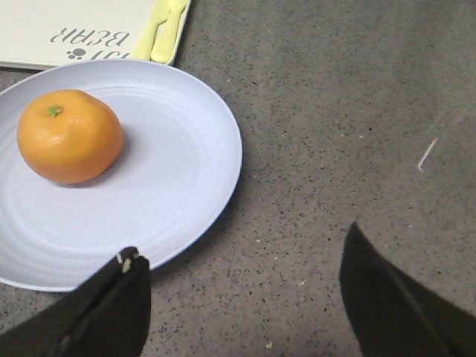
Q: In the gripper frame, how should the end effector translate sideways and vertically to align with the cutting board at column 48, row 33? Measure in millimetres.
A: You'd move 216 mm to the left and 68 mm up.
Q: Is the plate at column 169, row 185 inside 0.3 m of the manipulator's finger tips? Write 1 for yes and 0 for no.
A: 1
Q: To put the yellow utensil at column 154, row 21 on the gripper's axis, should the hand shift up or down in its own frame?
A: Move up.
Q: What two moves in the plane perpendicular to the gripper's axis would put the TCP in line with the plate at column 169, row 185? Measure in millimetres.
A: Aligning the claw with the plate at column 169, row 185 in the gripper's frame takes 59 mm to the left and 46 mm down.
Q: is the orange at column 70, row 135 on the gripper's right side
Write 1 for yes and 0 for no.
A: 0
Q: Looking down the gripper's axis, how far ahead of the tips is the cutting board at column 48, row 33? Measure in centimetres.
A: That'd be 34.5 cm.
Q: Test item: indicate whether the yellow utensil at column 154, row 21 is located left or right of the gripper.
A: The answer is left.
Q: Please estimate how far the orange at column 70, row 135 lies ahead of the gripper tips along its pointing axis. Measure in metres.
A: 0.155 m in the pointing direction.
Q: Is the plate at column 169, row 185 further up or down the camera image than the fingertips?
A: In the camera image, the plate at column 169, row 185 appears further up.
